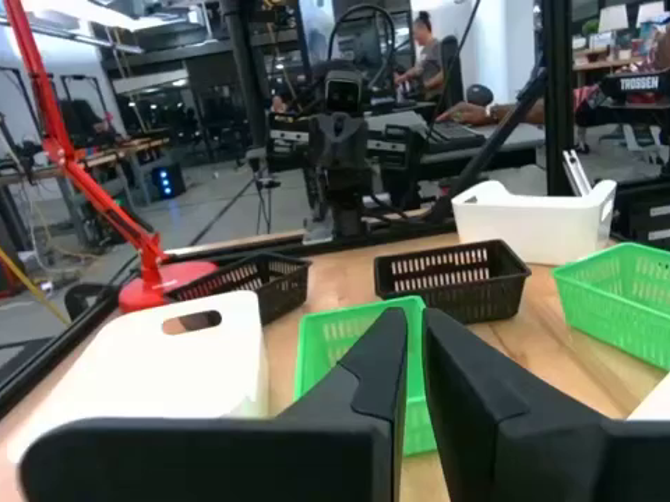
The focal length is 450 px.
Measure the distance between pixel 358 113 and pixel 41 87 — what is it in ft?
1.508

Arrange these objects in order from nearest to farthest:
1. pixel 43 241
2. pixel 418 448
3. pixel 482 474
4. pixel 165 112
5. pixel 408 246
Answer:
pixel 482 474, pixel 418 448, pixel 408 246, pixel 43 241, pixel 165 112

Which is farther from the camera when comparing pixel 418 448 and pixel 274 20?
pixel 274 20

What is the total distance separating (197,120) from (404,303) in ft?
15.977

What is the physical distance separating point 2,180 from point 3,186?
4.6 centimetres

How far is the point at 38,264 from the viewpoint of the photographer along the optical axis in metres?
3.859

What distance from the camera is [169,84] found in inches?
182.97

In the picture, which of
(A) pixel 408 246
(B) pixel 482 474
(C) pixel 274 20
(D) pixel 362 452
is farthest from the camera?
(C) pixel 274 20

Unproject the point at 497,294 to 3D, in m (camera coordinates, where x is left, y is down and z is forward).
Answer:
(-0.165, 0.045, 0.447)

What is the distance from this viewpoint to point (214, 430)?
36mm

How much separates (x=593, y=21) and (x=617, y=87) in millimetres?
3473

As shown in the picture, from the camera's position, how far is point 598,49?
3.439 meters

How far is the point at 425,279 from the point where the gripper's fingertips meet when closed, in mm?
456

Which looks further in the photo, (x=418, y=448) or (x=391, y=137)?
(x=391, y=137)

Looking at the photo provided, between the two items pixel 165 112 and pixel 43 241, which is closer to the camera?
pixel 43 241

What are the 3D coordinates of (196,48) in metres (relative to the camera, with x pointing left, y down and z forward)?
(1.365, -2.009, 4.581)

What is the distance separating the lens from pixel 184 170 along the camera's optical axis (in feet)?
16.405

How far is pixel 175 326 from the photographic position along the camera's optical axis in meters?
0.462

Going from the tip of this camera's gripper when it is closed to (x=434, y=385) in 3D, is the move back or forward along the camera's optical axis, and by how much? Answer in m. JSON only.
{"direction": "back", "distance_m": 0.021}

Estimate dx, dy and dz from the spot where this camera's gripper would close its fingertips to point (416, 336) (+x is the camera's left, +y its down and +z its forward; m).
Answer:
(-0.059, 0.060, 0.309)

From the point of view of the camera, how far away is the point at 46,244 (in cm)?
415.4

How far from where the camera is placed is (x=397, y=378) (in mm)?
71

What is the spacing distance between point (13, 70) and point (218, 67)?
1.755 metres

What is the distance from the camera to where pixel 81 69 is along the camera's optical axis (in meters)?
4.352

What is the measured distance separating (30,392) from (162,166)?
15.745 feet

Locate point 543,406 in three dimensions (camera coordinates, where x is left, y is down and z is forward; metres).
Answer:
(-0.028, 0.021, 0.059)

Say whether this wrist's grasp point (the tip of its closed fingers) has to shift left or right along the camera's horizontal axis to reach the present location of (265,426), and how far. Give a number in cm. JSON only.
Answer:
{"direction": "left", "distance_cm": 2.4}
